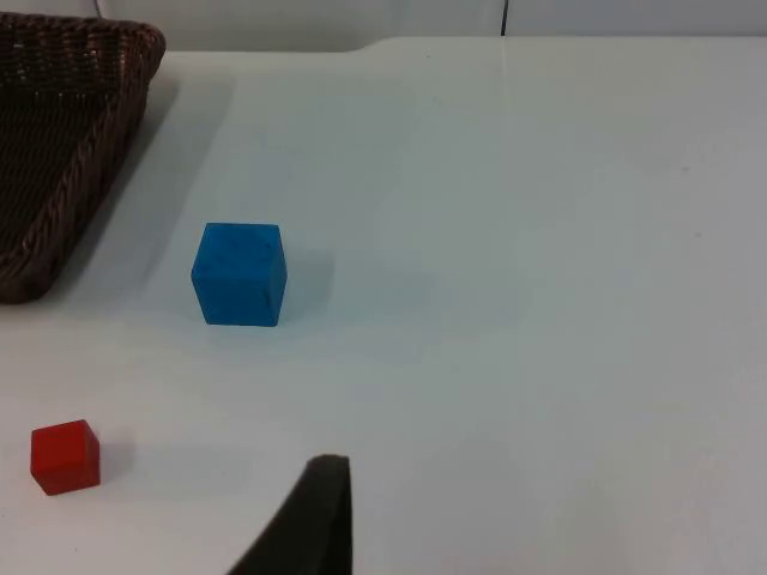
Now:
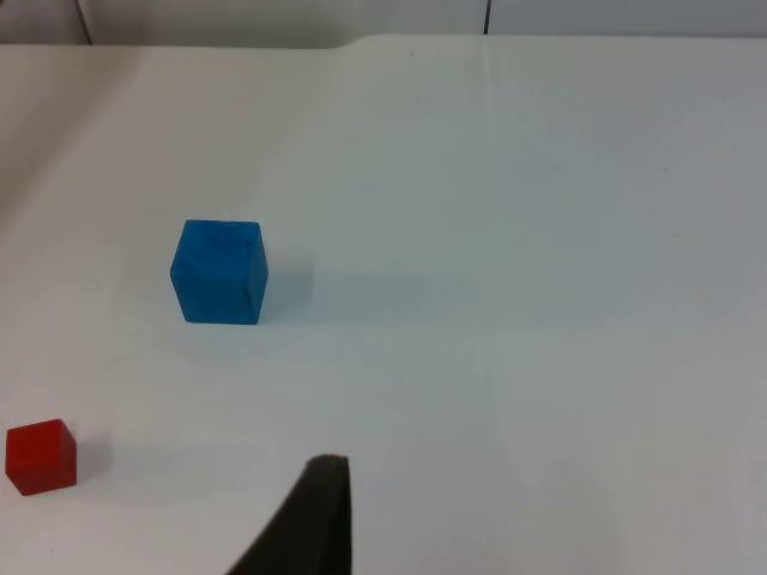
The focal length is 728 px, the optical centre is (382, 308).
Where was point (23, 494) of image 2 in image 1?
[47, 493]
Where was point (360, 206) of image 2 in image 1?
[378, 208]
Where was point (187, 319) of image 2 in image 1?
[208, 321]
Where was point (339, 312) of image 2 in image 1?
[358, 313]
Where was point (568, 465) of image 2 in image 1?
[587, 467]
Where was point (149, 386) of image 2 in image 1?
[170, 387]
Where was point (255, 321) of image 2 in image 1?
[275, 323]
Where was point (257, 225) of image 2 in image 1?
[276, 228]
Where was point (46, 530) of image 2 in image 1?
[69, 529]
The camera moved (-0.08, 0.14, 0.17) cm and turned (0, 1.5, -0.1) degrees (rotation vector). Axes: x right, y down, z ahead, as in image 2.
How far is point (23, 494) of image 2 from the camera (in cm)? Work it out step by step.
In image 1: (47, 493)
Lens distortion: small
Corrected for the turn = (47, 493) rotated by (0, -1.5, 0.1) degrees = (23, 495)
Shift in y = 495 − 494 = 1 px, too small to triangulate
Depth ≈ 41.3 cm
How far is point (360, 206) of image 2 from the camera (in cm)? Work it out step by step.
In image 1: (378, 208)
Lens distortion: small
Corrected for the turn = (378, 208) rotated by (0, -1.5, 0.1) degrees = (359, 208)
Shift in y = 208 − 206 = 2 px, too small to triangulate
Depth ≈ 57.3 cm
